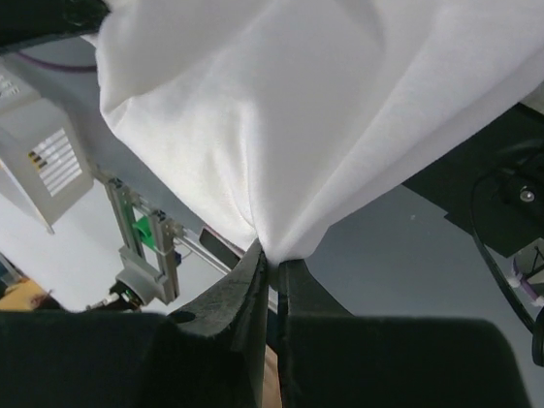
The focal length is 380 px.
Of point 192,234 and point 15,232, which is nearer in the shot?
point 192,234

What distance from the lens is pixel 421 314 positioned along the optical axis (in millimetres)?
473

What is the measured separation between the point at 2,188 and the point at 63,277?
1230mm

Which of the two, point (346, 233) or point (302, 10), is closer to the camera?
point (302, 10)

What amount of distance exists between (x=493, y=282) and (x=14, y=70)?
857 millimetres

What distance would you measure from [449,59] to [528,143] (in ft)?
0.429

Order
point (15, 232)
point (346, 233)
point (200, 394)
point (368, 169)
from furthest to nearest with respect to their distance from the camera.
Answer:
1. point (15, 232)
2. point (346, 233)
3. point (368, 169)
4. point (200, 394)

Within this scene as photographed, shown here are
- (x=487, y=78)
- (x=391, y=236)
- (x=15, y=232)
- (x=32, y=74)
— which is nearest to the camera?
(x=487, y=78)

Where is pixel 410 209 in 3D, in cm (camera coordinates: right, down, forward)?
(13.7, 0.6, 37.1)

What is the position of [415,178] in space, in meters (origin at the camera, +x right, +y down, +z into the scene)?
(0.131, -0.023, 0.342)

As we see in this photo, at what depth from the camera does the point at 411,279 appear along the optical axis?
1.443 ft

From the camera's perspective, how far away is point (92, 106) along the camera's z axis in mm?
645

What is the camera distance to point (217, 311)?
79mm

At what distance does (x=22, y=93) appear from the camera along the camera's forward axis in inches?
26.96

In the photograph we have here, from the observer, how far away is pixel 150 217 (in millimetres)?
759

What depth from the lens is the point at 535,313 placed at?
349mm

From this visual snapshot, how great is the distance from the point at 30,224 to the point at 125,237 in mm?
1040

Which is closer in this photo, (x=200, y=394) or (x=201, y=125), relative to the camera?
(x=200, y=394)

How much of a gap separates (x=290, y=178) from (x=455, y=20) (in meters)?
0.125

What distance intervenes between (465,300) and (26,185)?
2.339ft

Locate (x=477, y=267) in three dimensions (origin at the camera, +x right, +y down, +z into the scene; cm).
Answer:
(20.4, 6.4, 36.8)

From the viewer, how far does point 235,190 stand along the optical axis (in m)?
0.151

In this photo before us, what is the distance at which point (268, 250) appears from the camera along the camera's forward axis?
0.414 ft
